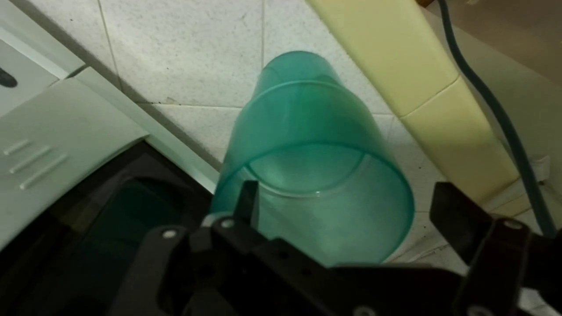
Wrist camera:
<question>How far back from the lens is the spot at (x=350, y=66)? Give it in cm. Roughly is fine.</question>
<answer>Approximately 24 cm</answer>
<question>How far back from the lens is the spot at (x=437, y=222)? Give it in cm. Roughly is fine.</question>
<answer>Approximately 16 cm</answer>
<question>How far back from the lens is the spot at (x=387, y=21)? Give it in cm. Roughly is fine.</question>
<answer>Approximately 22 cm</answer>
